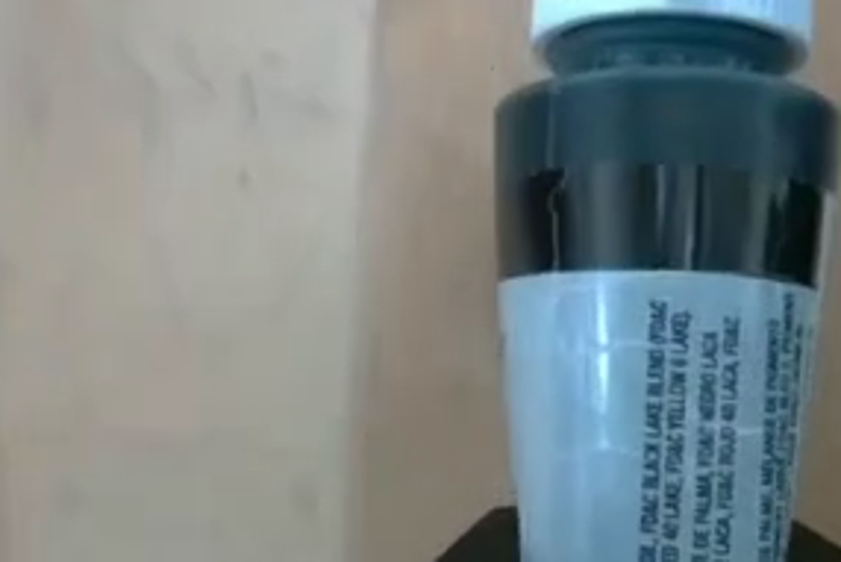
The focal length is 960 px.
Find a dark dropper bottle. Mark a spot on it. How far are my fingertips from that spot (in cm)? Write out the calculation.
Where the fingertips would meet: at (638, 540), depth ≈ 11.0 cm
Dark dropper bottle: at (668, 145), depth ≈ 7.5 cm
Ahead = object depth − fingertip depth = 7.5 − 11.0 = -3.5 cm
Right of the fingertips ≈ -0.1 cm
Down from the fingertips ≈ -3.7 cm
Distance = √(ahead² + right² + down²) = √((-3.5)² + (-0.1)² + (-3.7)²) = 5.1 cm
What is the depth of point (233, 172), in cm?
12.0
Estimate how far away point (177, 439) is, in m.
0.12
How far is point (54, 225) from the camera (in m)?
0.12
